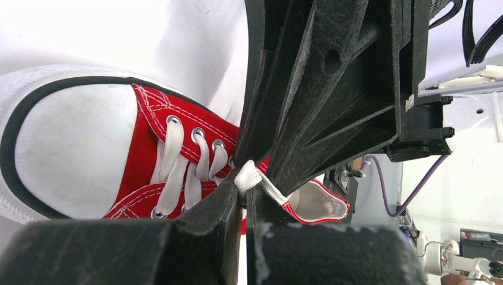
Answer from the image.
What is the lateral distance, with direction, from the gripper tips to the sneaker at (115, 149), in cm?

left 5.6 cm

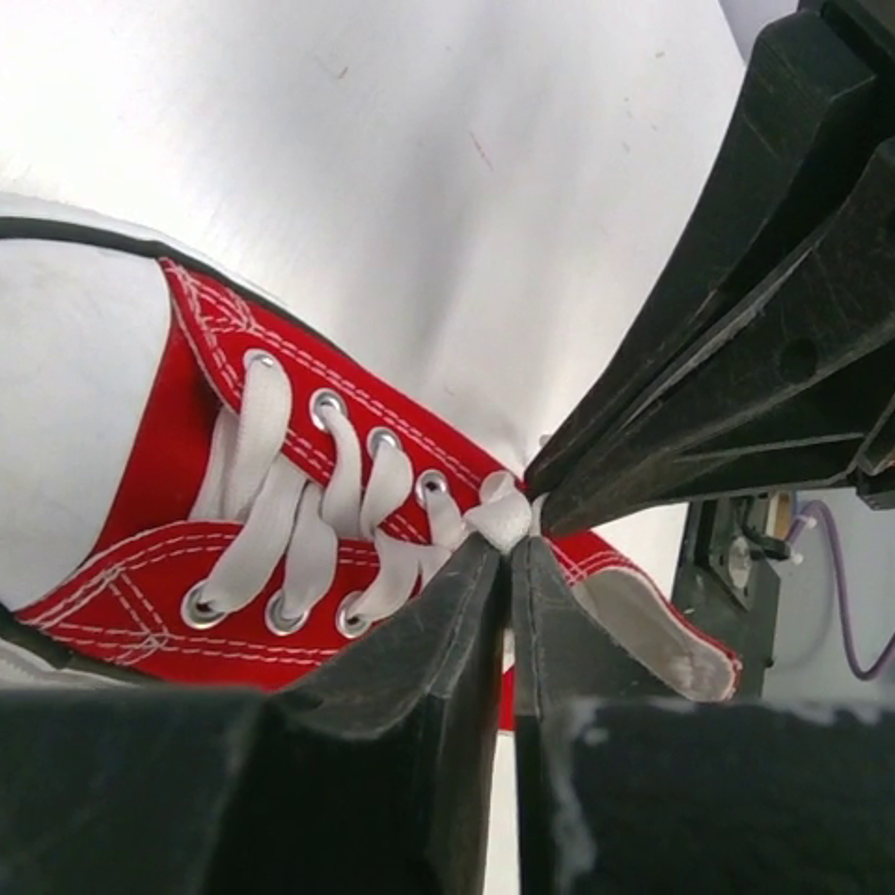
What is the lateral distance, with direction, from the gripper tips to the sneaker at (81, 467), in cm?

left 6.8 cm

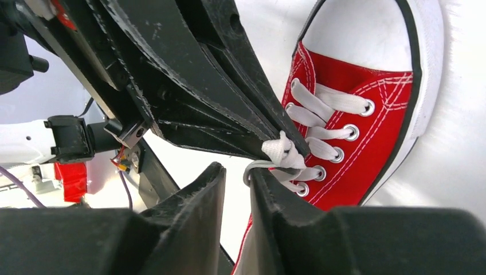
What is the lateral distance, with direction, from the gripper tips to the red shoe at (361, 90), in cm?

right 7.0 cm

